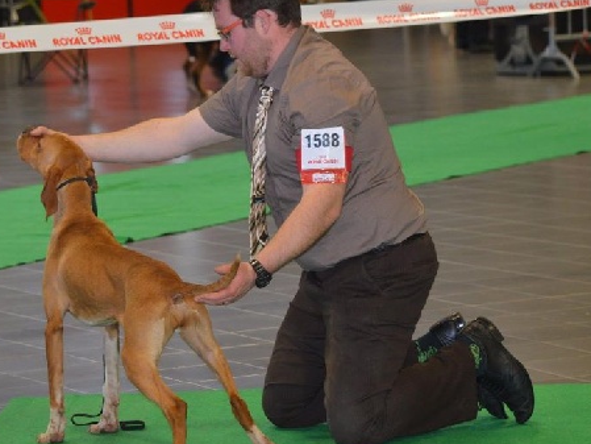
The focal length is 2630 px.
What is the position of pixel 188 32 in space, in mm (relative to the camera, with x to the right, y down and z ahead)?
(-593, -1054, 14624)

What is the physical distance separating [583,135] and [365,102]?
1173cm

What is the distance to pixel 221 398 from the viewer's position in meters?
9.10

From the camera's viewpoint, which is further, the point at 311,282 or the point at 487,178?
the point at 487,178

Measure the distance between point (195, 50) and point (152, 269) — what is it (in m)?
18.0

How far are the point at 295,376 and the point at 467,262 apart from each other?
4.26 m

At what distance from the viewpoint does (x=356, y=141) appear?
796 centimetres

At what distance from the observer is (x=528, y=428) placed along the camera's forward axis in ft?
27.3

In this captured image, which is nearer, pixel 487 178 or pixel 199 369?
pixel 199 369

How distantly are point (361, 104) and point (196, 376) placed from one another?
6.77ft

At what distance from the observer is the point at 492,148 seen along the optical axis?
1889 cm

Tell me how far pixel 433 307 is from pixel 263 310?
0.76 metres

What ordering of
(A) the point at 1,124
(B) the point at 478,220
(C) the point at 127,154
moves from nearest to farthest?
(C) the point at 127,154
(B) the point at 478,220
(A) the point at 1,124

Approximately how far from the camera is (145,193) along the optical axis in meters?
16.5

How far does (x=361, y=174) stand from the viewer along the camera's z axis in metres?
8.02

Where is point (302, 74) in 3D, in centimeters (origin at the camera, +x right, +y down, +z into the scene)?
(2, -44, 787)

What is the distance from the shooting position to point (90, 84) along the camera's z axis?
28.5m

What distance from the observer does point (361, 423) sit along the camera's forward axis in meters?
7.97

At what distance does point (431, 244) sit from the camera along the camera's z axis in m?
8.40

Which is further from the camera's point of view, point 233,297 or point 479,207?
point 479,207

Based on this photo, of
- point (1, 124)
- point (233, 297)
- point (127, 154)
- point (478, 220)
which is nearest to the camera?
point (233, 297)

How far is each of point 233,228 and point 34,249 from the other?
127 cm

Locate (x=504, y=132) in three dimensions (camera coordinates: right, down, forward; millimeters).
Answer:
(1589, -680, 20014)
